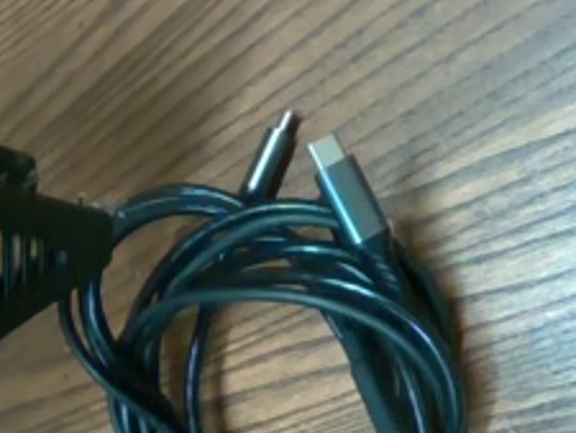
[request] Estimate how far from the lens pixel (321, 52) is.
A: 19.2 in
B: 10.6 in
[reply] B
[request] Work out how far pixel (323, 418) is from the camera's viewpoint.
A: 4.5 in
B: 9.8 in
[reply] B
[request] From pixel (321, 52), how far is pixel (323, 418)?
A: 4.5 in
B: 8.6 in
[reply] A
[request] Which one is closer to the lens, pixel (183, 8) or pixel (103, 226), in this image?
A: pixel (103, 226)
B: pixel (183, 8)
[reply] A
